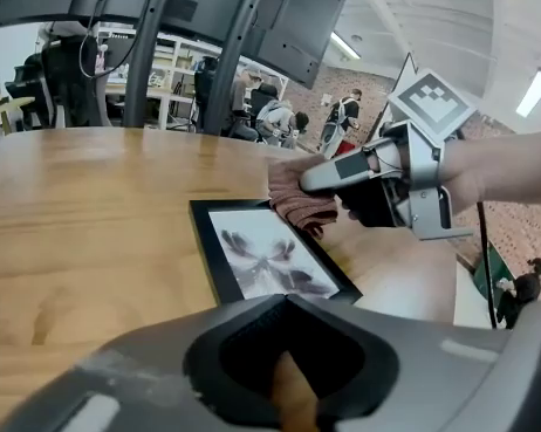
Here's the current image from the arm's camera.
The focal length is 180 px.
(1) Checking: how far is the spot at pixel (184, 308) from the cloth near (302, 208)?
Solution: I'd say 14.4 cm.
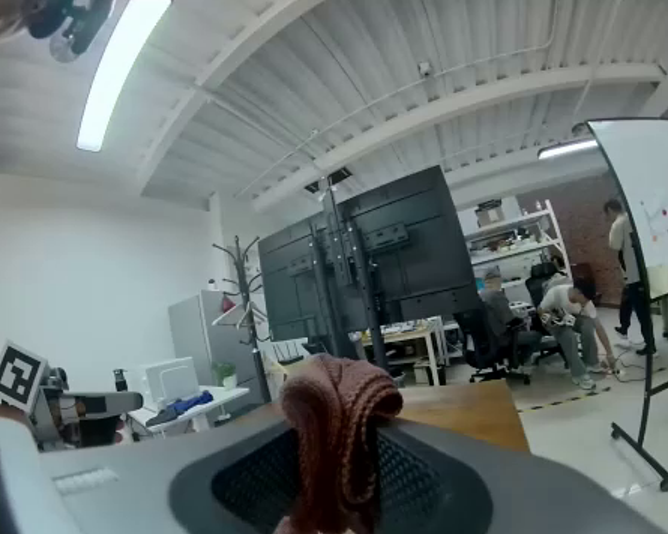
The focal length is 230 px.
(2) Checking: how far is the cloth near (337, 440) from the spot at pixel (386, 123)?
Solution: I'd say 254.0 cm.
